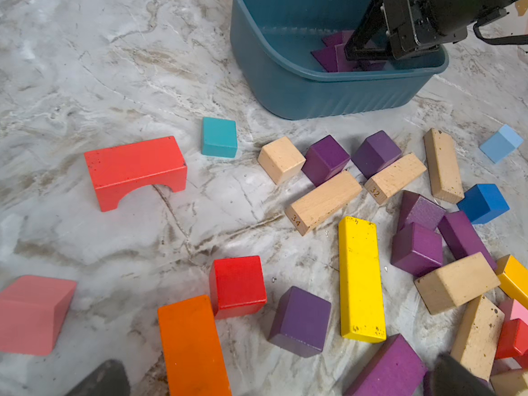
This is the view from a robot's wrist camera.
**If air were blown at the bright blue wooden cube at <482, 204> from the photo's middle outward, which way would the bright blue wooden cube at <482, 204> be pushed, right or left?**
Right

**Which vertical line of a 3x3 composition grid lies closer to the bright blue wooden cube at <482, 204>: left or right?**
Right

